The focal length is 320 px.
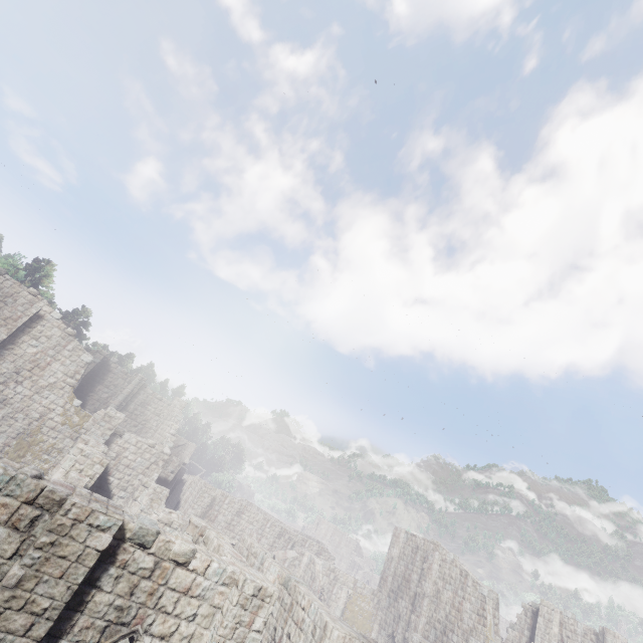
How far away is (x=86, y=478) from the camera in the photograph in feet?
48.8

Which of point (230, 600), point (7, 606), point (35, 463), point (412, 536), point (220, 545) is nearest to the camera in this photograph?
point (7, 606)

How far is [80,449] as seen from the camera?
15.5 meters

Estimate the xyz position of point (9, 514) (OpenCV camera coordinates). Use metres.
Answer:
(-6.74, 4.18, 6.95)

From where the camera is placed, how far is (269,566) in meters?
14.7

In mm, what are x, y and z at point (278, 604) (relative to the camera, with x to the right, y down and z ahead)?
(-1759, 11649, 13242)

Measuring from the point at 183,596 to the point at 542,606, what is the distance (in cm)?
3578

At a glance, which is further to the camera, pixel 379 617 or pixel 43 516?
pixel 379 617

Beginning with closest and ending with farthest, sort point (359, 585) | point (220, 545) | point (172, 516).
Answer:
point (220, 545) < point (172, 516) < point (359, 585)

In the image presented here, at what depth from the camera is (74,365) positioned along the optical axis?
78.6 feet

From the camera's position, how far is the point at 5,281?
893 inches

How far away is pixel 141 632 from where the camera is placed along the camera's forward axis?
7.72m

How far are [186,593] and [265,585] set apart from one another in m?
2.14

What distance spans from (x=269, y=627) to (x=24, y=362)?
23.0 metres

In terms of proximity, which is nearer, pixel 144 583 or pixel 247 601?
pixel 144 583

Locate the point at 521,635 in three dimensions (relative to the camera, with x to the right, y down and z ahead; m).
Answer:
(18.23, 28.55, 29.23)

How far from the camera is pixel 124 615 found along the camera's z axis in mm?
7648

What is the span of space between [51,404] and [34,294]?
316 inches

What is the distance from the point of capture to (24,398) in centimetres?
2206

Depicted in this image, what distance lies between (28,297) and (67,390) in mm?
7226

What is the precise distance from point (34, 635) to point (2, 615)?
0.77 m

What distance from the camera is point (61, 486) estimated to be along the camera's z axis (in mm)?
7699

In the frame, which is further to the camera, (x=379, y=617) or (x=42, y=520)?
(x=379, y=617)
